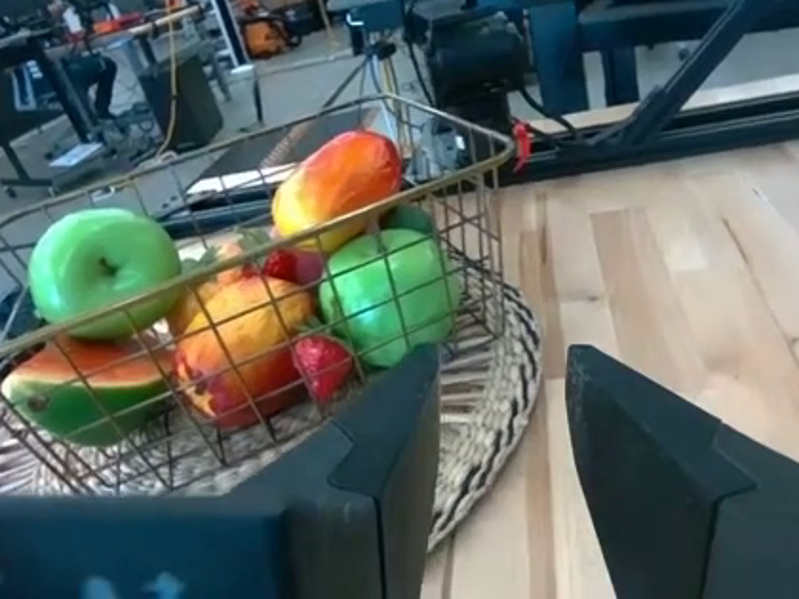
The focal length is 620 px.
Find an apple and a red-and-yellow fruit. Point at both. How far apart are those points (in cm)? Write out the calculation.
Apple: pixel (103, 257), depth ~ 35.0 cm
Red-and-yellow fruit: pixel (259, 352), depth ~ 32.6 cm
Offset in the image plane ~ 11.0 cm
Depth offset = 35.0 - 32.6 = 2.4 cm
Distance = sqrt(offset in the image plane**2 + depth offset**2) = sqrt(11.0**2 + 2.4**2) = 11.3 cm
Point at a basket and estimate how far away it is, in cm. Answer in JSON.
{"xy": [217, 386], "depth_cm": 32.7}
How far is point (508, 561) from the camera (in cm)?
26.4
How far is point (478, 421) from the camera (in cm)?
33.0
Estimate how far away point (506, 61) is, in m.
0.52
